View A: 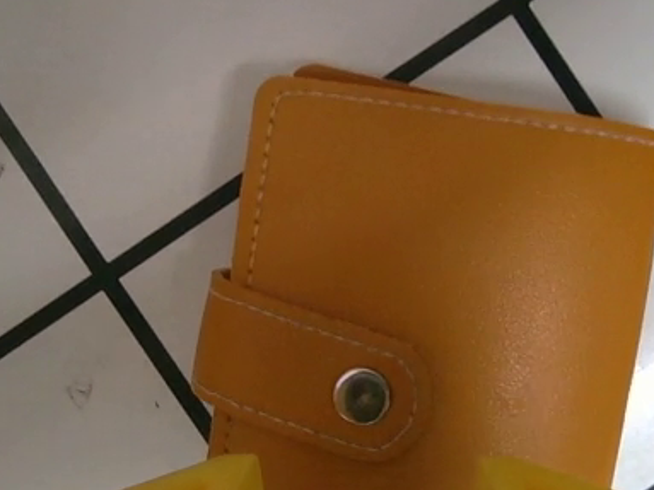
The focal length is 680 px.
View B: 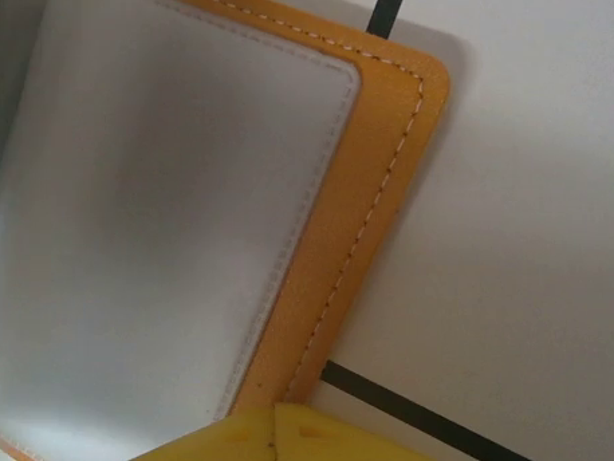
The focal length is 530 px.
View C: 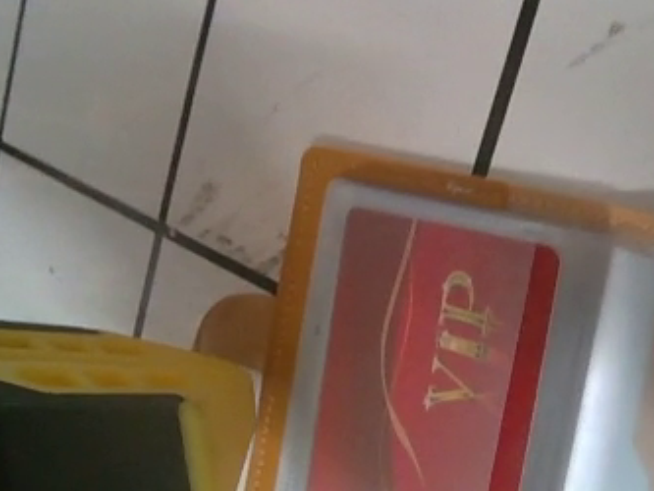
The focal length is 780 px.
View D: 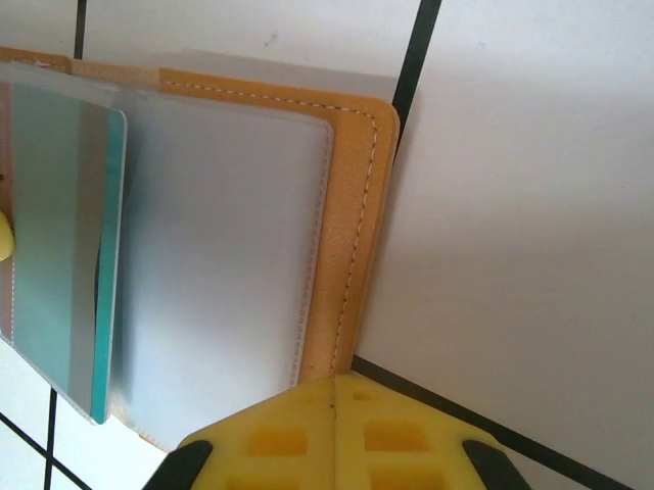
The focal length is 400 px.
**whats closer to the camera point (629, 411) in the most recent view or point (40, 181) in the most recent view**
point (629, 411) in the most recent view

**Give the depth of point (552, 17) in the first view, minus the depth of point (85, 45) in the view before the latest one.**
-132 mm

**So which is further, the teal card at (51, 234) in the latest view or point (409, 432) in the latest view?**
the teal card at (51, 234) in the latest view

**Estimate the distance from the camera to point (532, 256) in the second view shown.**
82 mm

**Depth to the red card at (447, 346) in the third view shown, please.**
157 mm

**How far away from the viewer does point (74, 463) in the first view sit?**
140 mm

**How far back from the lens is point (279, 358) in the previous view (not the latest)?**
201 mm

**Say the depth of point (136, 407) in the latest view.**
116 mm

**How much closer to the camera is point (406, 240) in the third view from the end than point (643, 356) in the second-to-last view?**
58 mm

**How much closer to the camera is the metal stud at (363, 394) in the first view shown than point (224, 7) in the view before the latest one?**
108 mm

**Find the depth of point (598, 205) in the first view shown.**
116 mm

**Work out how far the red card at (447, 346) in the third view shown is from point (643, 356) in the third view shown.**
39 mm

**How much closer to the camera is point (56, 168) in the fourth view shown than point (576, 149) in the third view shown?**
50 mm

